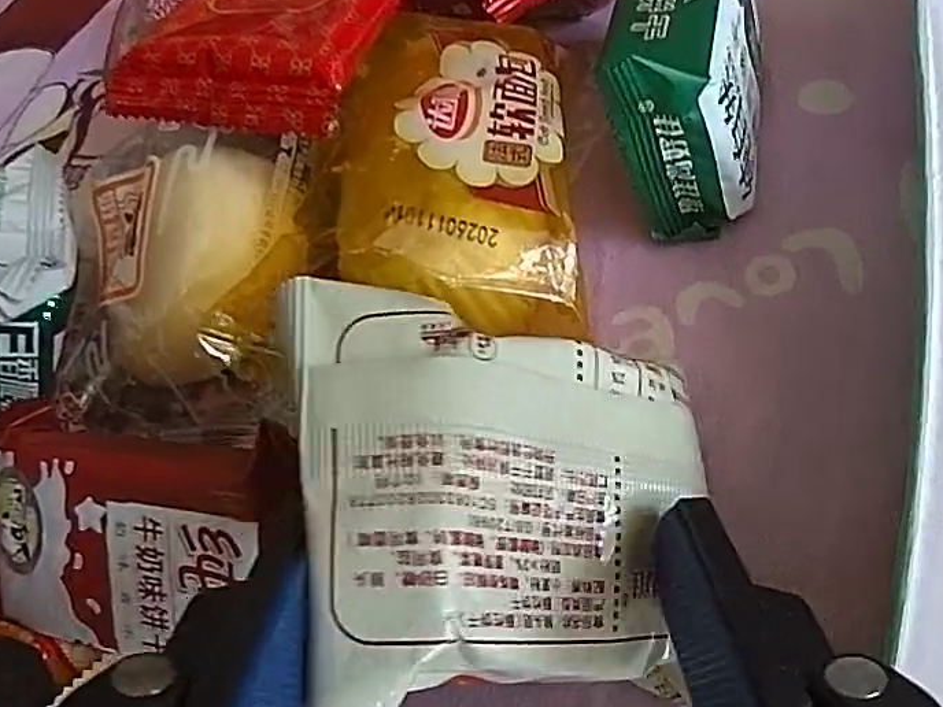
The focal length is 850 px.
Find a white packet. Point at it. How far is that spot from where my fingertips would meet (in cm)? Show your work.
Where the fingertips would meet: at (495, 527), depth ≈ 12.9 cm
White packet: at (488, 535), depth ≈ 10.9 cm
Forward = object depth − fingertip depth = 10.9 − 12.9 = -2.0 cm
Right of the fingertips ≈ -0.1 cm
Down from the fingertips ≈ -0.5 cm
Straight-line distance = √(forward² + right² + down²) = √((-2.0)² + (-0.1)² + (-0.5)²) = 2.1 cm
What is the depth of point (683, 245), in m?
0.18
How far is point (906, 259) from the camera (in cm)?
16.1
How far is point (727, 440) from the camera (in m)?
0.15
